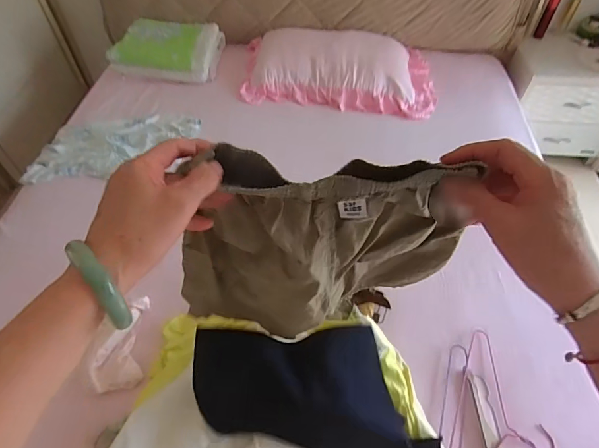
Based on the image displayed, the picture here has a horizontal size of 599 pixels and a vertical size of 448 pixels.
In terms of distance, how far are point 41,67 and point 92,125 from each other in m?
0.791

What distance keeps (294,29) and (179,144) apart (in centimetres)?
167.5

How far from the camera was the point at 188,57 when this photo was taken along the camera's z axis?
1664 millimetres

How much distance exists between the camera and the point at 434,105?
154.7 centimetres

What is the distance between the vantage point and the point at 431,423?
2.795 feet

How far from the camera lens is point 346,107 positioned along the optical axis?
157.4 centimetres

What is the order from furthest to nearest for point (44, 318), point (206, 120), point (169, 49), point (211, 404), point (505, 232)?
point (169, 49), point (206, 120), point (211, 404), point (505, 232), point (44, 318)

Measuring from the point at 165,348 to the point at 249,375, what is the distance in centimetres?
23.7

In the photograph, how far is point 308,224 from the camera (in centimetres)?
38.1

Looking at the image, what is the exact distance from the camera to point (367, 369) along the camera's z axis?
2.656ft

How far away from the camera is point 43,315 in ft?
0.752

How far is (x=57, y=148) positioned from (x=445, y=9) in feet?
5.324

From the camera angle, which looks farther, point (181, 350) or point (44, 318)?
point (181, 350)

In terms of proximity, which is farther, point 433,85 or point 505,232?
point 433,85

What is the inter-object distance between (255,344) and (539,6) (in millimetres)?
1856

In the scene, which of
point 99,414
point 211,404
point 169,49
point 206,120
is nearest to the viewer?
point 211,404

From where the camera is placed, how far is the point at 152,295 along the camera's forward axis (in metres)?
1.018

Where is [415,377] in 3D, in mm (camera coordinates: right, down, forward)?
(269, 358, 917)

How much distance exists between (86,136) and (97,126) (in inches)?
3.18

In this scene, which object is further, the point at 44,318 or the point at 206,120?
the point at 206,120

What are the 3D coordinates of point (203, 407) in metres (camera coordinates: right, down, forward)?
(-0.191, 0.366, 0.786)

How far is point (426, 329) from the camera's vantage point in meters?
0.981

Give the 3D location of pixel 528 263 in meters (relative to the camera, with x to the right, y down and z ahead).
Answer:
(0.158, 0.027, 0.273)
